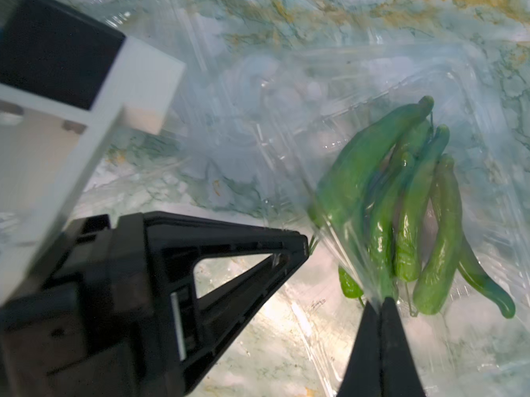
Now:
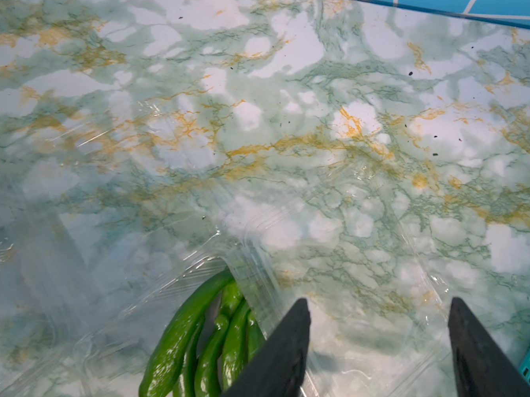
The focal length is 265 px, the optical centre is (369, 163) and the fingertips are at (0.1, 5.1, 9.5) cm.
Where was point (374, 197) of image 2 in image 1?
out of view
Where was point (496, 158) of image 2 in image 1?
out of view
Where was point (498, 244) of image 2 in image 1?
out of view
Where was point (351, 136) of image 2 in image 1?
out of view
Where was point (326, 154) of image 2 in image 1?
[517, 27]
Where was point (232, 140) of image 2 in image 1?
out of view
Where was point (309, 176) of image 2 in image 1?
[490, 49]
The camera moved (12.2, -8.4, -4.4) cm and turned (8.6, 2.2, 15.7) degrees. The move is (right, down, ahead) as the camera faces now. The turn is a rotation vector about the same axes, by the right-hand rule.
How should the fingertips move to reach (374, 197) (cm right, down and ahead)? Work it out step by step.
Match in image 1: out of view, so can't triangulate
Depth by eye ≈ 25.8 cm
Right of the camera ≈ 0.5 cm
Down from the camera ≈ 3.1 cm
Offset = (right, down, depth) - fingertips = (0.5, 3.1, 25.8) - (0.1, 5.1, 9.5) = (0.4, -2.0, 16.3) cm
Between the fingers? no
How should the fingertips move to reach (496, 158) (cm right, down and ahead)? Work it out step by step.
Match in image 1: out of view, so can't triangulate
Depth by eye ≈ 26.2 cm
Right of the camera = (x - centre x) * depth / focal length = (496 - 369) * 26.2 / 265 = 12.6 cm
Down from the camera = (y - centre y) * depth / focal length = (158 - 163) * 26.2 / 265 = -0.5 cm
Offset = (right, down, depth) - fingertips = (12.6, -0.5, 26.2) - (0.1, 5.1, 9.5) = (12.5, -5.6, 16.7) cm
Between the fingers? no
